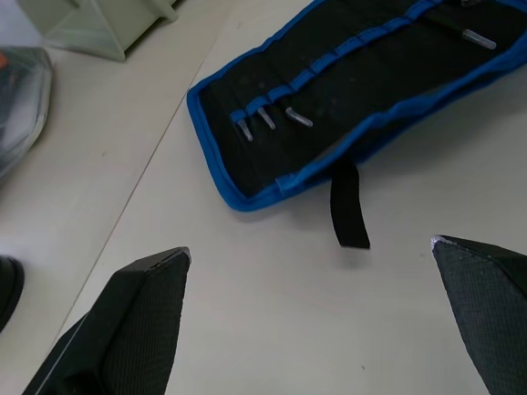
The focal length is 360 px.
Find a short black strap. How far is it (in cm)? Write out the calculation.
Pixel: (345, 201)
Edge pixels: (331, 207), (360, 203)
Span in pixels = sqrt((360 - 331)^2 + (207 - 203)^2) = 29 px
Real span ≈ 1.4 cm
Distance from the camera = focal length * real span / span in pixels = 360 * 1.4 / 29 = 17.4 cm
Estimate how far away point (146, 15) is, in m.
0.38
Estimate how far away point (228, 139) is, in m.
0.24
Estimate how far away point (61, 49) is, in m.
0.51
